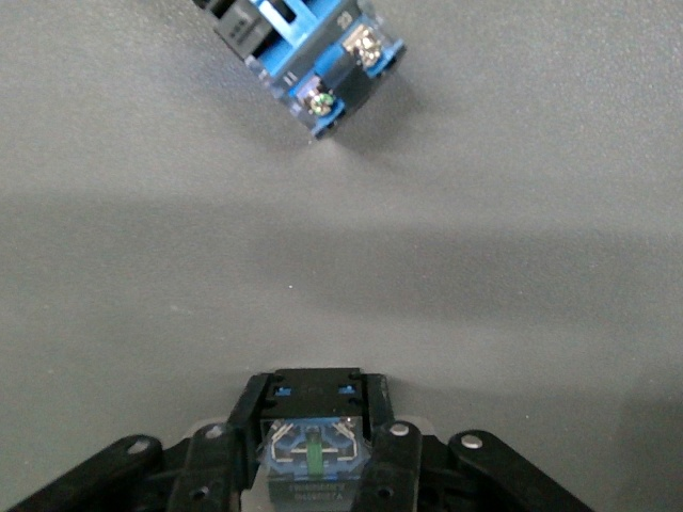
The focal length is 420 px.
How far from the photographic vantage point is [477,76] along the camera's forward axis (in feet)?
0.41

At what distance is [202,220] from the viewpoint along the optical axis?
0.464 feet

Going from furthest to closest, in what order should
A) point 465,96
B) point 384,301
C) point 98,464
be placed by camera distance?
point 384,301 → point 465,96 → point 98,464

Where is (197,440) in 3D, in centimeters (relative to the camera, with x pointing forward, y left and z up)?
(11.5, 4.1, -5.0)

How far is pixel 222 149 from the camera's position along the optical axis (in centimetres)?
13.4

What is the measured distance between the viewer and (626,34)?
11.9cm

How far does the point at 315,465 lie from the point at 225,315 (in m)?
0.06

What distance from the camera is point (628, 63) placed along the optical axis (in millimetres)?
121

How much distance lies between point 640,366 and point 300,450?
4.91 inches

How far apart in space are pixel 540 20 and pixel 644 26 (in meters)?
0.03

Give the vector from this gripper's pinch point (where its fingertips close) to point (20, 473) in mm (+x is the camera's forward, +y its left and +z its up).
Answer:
(14, 130, -30)

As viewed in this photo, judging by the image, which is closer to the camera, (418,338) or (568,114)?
(568,114)

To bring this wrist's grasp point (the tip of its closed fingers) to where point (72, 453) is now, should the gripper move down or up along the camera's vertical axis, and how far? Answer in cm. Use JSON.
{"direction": "down", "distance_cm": 2.0}

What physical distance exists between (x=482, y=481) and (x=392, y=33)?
0.12 metres

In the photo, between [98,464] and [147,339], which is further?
[147,339]

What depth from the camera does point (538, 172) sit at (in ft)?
0.43

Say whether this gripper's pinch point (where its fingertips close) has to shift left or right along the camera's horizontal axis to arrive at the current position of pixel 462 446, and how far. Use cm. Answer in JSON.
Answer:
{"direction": "right", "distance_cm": 4.1}

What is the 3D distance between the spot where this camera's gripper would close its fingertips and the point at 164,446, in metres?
0.07

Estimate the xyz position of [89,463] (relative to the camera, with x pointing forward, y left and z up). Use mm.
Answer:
(103, 64, -51)

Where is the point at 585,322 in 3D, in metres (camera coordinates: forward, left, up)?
(0.145, -0.085, -0.022)

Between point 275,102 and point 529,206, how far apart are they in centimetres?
8.8

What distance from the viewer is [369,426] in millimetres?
133

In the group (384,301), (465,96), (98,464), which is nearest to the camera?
(98,464)

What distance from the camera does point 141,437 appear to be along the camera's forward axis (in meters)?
0.11

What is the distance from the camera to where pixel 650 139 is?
0.416 feet

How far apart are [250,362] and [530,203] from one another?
0.11 meters

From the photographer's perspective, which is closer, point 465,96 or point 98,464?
point 98,464
